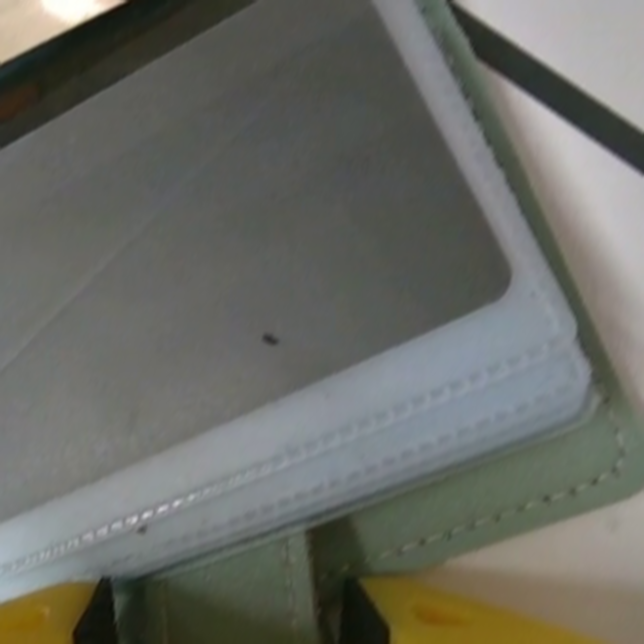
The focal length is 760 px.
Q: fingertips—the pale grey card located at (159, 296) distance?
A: 4.1 cm
